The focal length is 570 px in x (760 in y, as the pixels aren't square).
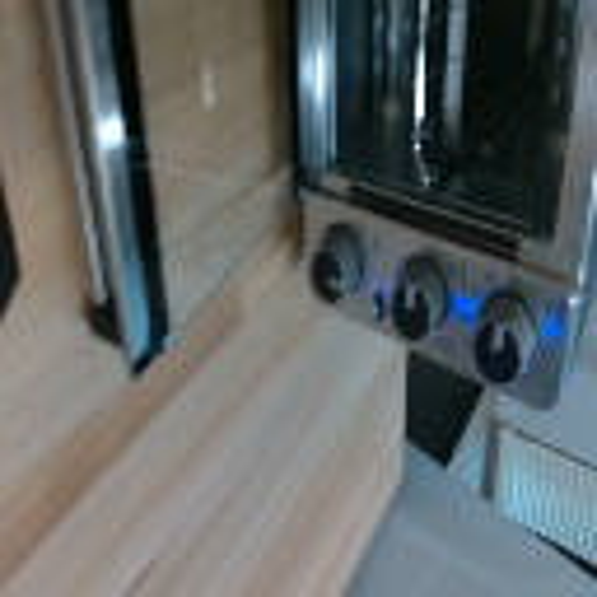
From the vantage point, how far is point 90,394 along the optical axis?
0.325 m

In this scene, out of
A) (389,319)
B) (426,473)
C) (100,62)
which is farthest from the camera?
(426,473)

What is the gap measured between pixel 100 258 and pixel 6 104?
0.069m

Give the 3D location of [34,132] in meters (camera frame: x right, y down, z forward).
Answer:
(-0.124, -0.058, 0.273)

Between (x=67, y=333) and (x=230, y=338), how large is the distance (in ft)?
0.439

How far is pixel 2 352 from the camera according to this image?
0.916 feet

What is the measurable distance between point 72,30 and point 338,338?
0.349 m

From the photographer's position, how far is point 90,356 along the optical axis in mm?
321

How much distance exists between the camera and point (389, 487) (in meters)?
0.735

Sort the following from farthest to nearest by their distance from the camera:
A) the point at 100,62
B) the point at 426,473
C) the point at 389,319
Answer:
1. the point at 426,473
2. the point at 389,319
3. the point at 100,62

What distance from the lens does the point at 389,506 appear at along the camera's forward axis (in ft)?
2.501

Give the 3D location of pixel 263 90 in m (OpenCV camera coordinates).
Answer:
(-0.025, -0.107, 0.399)

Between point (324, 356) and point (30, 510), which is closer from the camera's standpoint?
point (30, 510)

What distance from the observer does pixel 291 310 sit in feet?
1.570

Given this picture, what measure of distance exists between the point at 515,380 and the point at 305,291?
191 millimetres

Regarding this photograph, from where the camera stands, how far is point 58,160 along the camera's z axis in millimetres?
285

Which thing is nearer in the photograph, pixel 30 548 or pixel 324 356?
pixel 30 548

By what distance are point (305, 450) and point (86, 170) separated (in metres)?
0.318

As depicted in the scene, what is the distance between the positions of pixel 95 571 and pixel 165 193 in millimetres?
176

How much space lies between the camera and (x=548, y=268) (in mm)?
345

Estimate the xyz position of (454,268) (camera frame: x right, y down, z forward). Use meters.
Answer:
(0.100, -0.014, 0.373)

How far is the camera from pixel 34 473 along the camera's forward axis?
1.000ft

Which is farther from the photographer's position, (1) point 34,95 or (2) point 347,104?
(2) point 347,104
